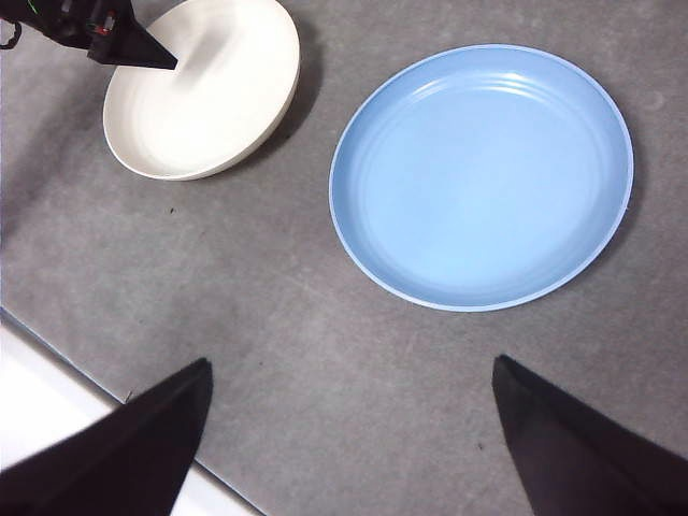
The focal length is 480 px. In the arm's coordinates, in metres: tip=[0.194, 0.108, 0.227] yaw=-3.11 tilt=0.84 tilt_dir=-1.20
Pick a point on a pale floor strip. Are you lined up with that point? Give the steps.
Pale floor strip: at (43, 410)
Going straight down, the gripper lands at: (465, 430)
Offset right in the image ~ -0.336 m
Offset up in the image ~ 0.020 m
Image right, in the arm's axes = (cos(yaw), sin(yaw)) = (cos(-3.11), sin(-3.11)) = (-1.000, -0.032)
Image up, in the arm's axes = (-sin(yaw), cos(yaw)) = (0.032, -1.000)
Move = offset right * image right + offset up * image up = -0.336 * (-1.000, -0.032) + 0.020 * (0.032, -1.000) = (0.337, -0.009) m
New position = tip + move = (0.194, 0.108) + (0.337, -0.009) = (0.531, 0.099) m
Length of the move = sqrt(0.337**2 + (-0.009)**2) = 0.337 m
Lined up (within 0.02 m)? 0.337 >= 0.02, so no
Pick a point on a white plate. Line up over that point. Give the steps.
White plate: at (204, 92)
Going straight down, the gripper lands at: (465, 430)
Offset right in the image ~ -0.213 m
Offset up in the image ~ 0.302 m
Image right, in the arm's axes = (cos(yaw), sin(yaw)) = (cos(-3.11), sin(-3.11)) = (-1.000, -0.032)
Image up, in the arm's axes = (-sin(yaw), cos(yaw)) = (0.032, -1.000)
Move = offset right * image right + offset up * image up = -0.213 * (-1.000, -0.032) + 0.302 * (0.032, -1.000) = (0.223, -0.295) m
New position = tip + move = (0.194, 0.108) + (0.223, -0.295) = (0.417, -0.187) m
Length of the move = sqrt(0.223**2 + (-0.295)**2) = 0.370 m
Lined up to begin with (within 0.02 m)? 0.370 >= 0.02, so no
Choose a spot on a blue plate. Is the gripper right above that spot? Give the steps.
Blue plate: at (483, 177)
Going straight down, the gripper lands at: (465, 430)
Offset right in the image ~ 0.029 m
Offset up in the image ~ 0.170 m
Image right, in the arm's axes = (cos(yaw), sin(yaw)) = (cos(-3.11), sin(-3.11)) = (-1.000, -0.032)
Image up, in the arm's axes = (-sin(yaw), cos(yaw)) = (0.032, -1.000)
Move = offset right * image right + offset up * image up = 0.029 * (-1.000, -0.032) + 0.170 * (0.032, -1.000) = (-0.024, -0.171) m
New position = tip + move = (0.194, 0.108) + (-0.024, -0.171) = (0.170, -0.063) m
Length of the move = sqrt((-0.024)**2 + (-0.171)**2) = 0.173 m
Lined up (within 0.02 m)? 0.173 >= 0.02, so no
